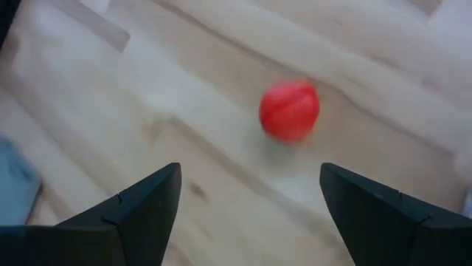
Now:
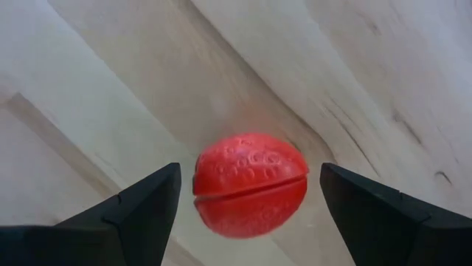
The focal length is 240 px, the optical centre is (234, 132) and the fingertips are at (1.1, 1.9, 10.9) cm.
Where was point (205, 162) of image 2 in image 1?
[264, 100]
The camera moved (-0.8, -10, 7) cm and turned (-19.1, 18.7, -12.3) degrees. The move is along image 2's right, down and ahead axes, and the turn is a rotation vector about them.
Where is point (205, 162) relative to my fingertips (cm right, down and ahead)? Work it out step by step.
Match in image 1: (264, 100)
Lens distortion: small
With the camera's turn undone = (264, 100) rotated by (19.1, -18.7, 12.3) degrees = (200, 10)
Disparity in y = 10 - 162 = -152 px
Pixels from centre = 10 - 132 = -122 px
Depth = (focal length * move down - pixels from centre * move ahead) / disparity = (240 * (-10) - (-122) * 7) / (-152) = (-2400 - (-854)) / (-152) = -1546 / (-152) = 10.2 cm
Right of the camera = (x - centre x) * depth / focal length = (205 - 234) * 10.2 / 240 = -1.2 cm
Down from the camera = (y - centre y) * depth / focal length = (162 - 132) * 10.2 / 240 = 1.3 cm
Offset = (right, down, depth) - fingertips = (-1.2, 1.3, 10.2) - (1.1, 1.9, 10.9) = (-2.3, -0.6, -0.7) cm
If I closed now, would that point be between the fingertips? maybe
